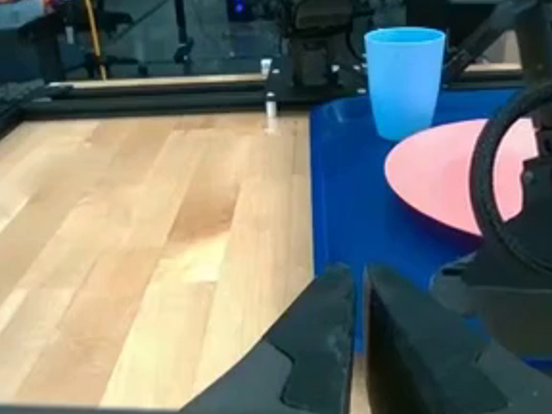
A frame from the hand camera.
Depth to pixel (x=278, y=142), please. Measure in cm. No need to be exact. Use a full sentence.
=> Along the camera's viewing axis, pixel (x=278, y=142) is 67 centimetres out.
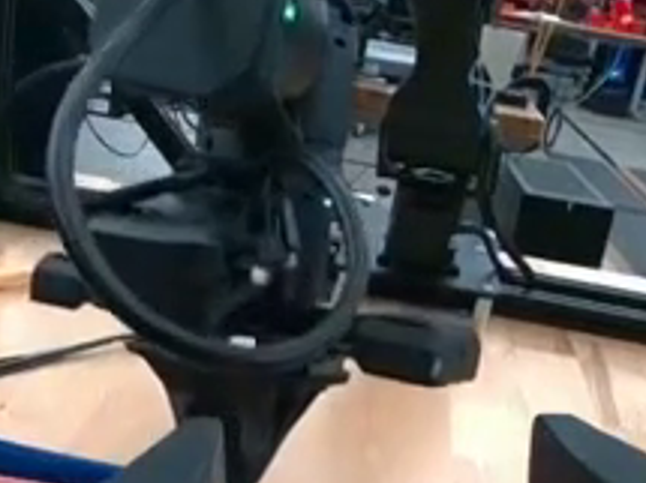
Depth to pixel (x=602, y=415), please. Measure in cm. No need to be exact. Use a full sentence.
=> Along the camera's viewing axis, pixel (x=602, y=415) is 61 centimetres out.
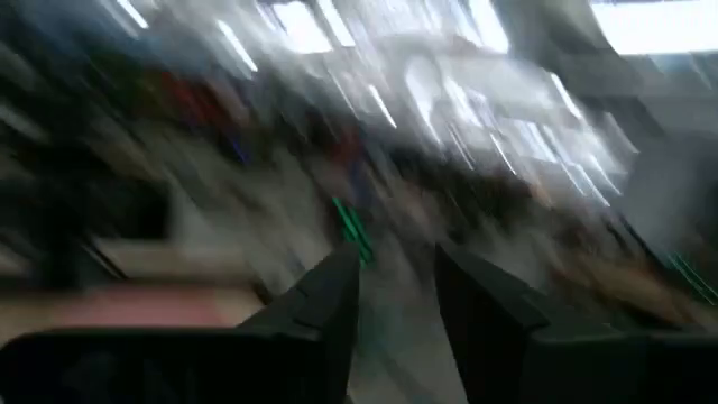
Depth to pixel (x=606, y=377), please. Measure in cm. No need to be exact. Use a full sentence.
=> Along the camera's viewing axis, pixel (x=606, y=377) is 4 centimetres out.
